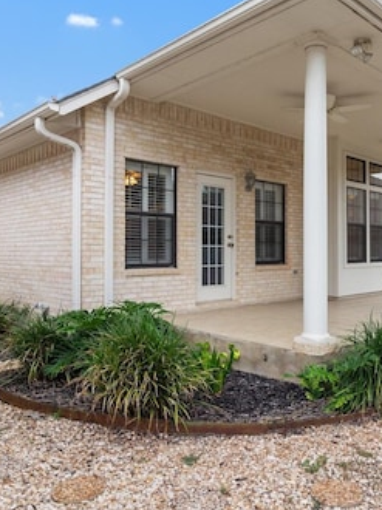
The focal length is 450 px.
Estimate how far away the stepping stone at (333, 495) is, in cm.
256.7
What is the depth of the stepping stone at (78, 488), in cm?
261.7
